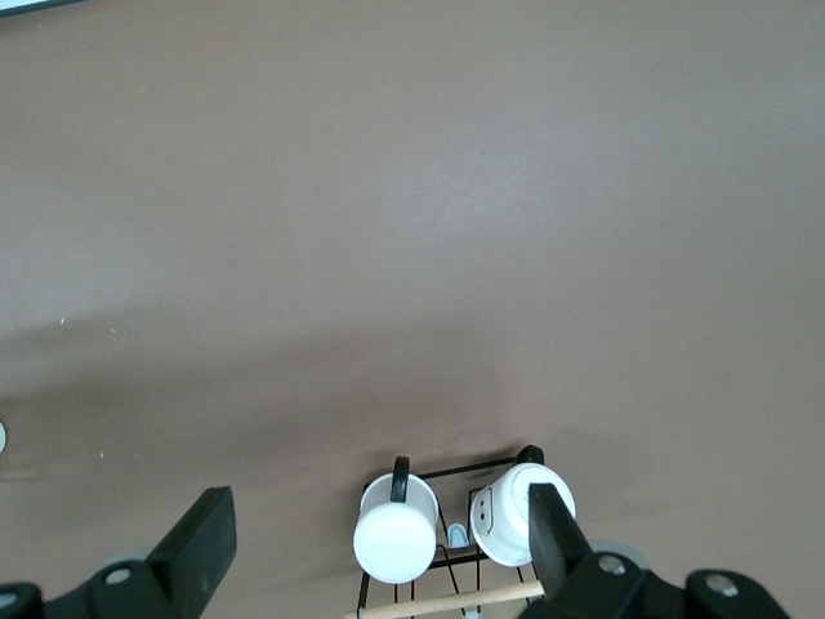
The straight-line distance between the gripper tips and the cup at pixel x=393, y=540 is 0.401 m.
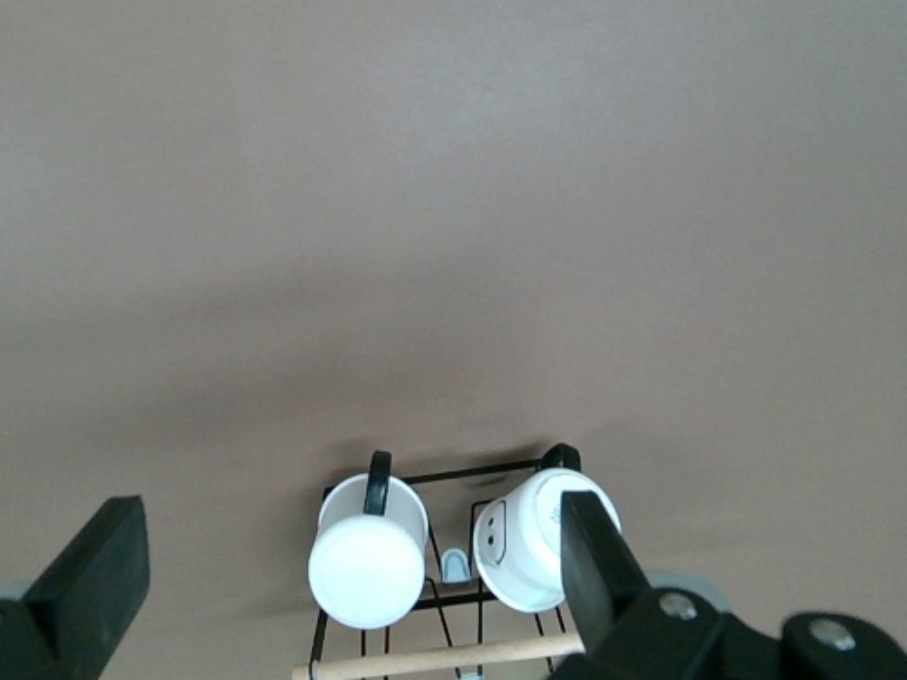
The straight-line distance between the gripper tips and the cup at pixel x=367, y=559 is 0.395 m.
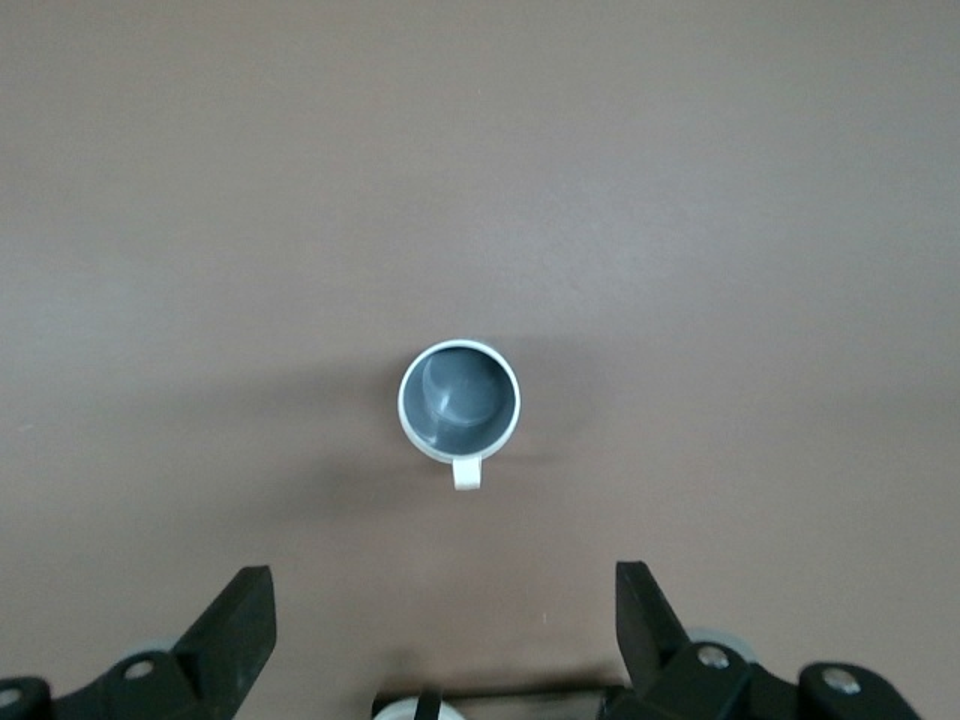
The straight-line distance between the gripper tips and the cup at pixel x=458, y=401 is 0.311 m.
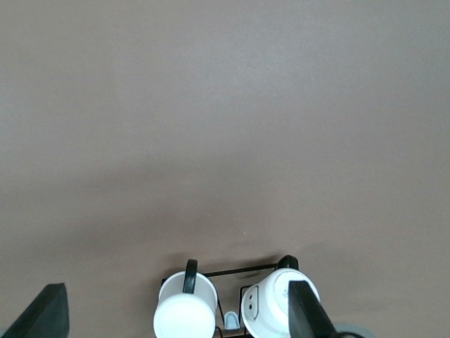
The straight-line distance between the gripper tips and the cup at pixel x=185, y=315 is 0.395 m.
